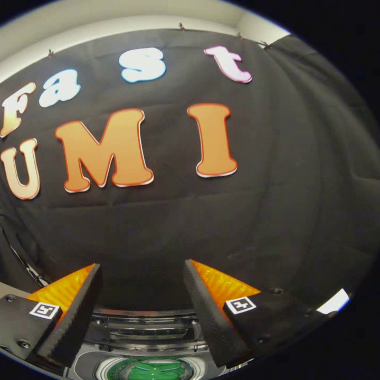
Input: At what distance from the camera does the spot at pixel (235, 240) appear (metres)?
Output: about 0.753 metres
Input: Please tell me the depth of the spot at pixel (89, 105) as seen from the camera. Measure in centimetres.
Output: about 62.2 centimetres
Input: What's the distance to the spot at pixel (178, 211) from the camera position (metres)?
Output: about 0.708 metres
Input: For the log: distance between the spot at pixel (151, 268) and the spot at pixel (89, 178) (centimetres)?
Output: about 55.5 centimetres
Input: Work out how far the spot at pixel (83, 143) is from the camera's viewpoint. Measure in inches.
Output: about 24.8 inches
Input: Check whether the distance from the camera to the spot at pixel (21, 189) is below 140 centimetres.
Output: yes
